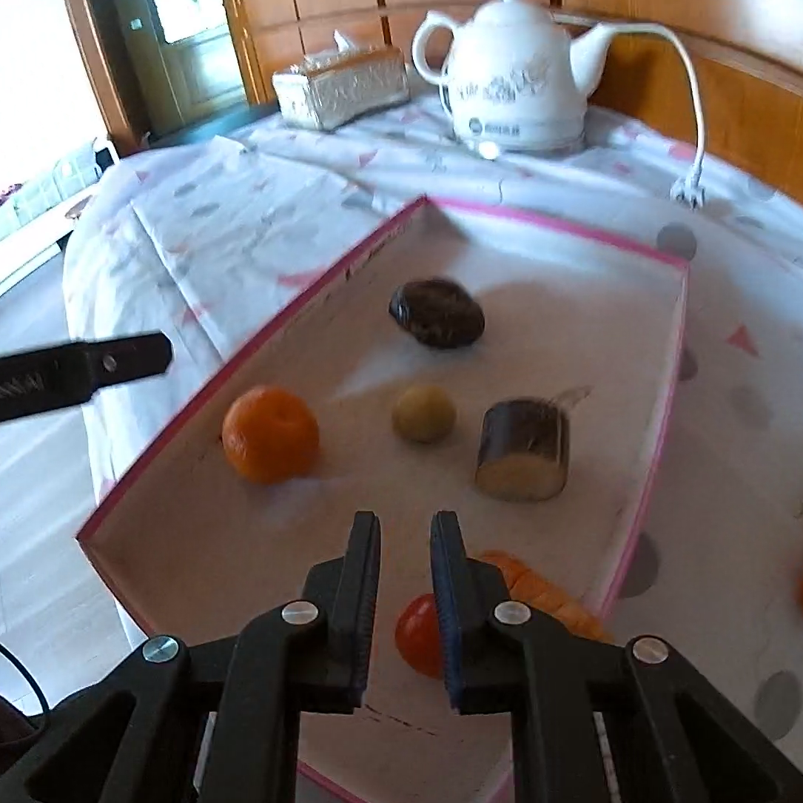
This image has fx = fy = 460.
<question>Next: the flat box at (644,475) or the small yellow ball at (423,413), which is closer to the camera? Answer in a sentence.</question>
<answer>The flat box is in front.</answer>
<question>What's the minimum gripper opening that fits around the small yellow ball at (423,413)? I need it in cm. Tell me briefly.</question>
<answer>2.7 centimetres</answer>
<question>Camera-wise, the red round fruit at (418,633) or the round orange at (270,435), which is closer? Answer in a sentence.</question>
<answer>The red round fruit is closer.</answer>
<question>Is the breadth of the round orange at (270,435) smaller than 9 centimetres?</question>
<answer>yes</answer>
